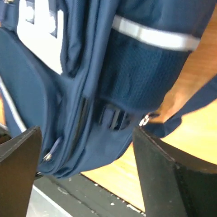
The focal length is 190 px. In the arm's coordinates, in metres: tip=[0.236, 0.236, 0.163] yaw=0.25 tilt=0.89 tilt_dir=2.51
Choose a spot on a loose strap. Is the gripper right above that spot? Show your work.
Loose strap: at (204, 97)
Going straight down, the gripper lands at: (121, 113)
Gap right in the image ≈ 0.061 m
Gap up in the image ≈ 0.009 m
Image right, in the arm's axes = (cos(yaw), sin(yaw)) = (cos(0.25), sin(0.25)) = (0.969, 0.247)
Image up, in the arm's axes = (-sin(yaw), cos(yaw)) = (-0.247, 0.969)
Move = gap right × image right + gap up × image up = 0.061 × (0.969, 0.247) + 0.009 × (-0.247, 0.969) = (0.057, 0.024) m
Goal = tip + move = (0.236, 0.236) + (0.057, 0.024) = (0.293, 0.260) m
Length of the move = √(0.057² + 0.024²) = 0.062 m
Lined up (within 0.02 m)? 0.062 ≥ 0.02, so no
